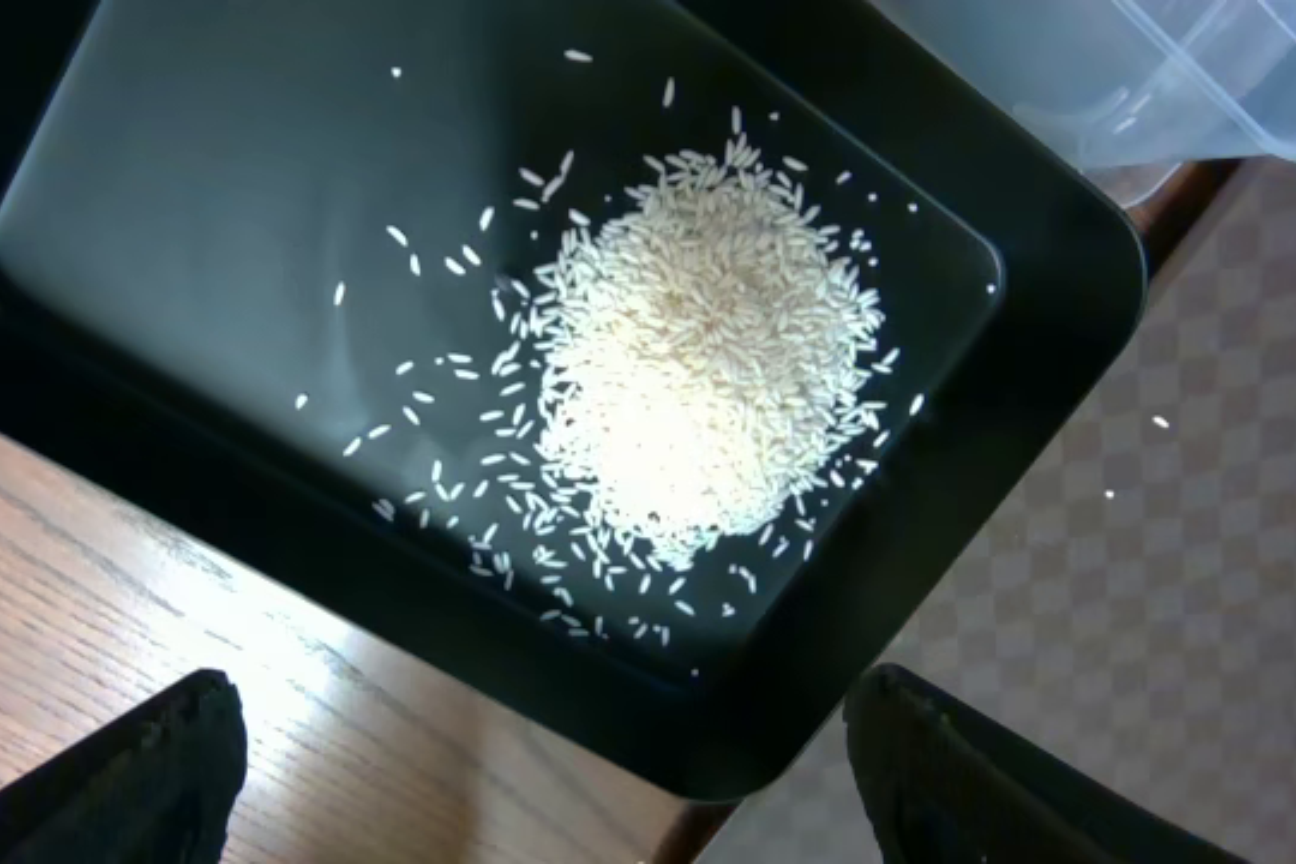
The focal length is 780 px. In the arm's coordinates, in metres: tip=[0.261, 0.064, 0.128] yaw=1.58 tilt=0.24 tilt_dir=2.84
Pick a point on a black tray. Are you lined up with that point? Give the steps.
Black tray: at (212, 176)
Where the gripper would land: (504, 446)
Offset right in the image ≈ -0.076 m
Offset up in the image ≈ 0.075 m
Image right, in the arm's axes = (cos(yaw), sin(yaw)) = (cos(1.58), sin(1.58)) = (-0.009, 1.000)
Image up, in the arm's axes = (-sin(yaw), cos(yaw)) = (-1.000, -0.009)
Move = offset right × image right + offset up × image up = -0.076 × (-0.009, 1.000) + 0.075 × (-1.000, -0.009) = (-0.074, -0.077) m
Goal = tip + move = (0.261, 0.064) + (-0.074, -0.077) = (0.187, -0.013) m
Length of the move = √((-0.074)² + (-0.077)²) = 0.107 m
Lined up (within 0.02 m)? 0.107 ≥ 0.02, so no
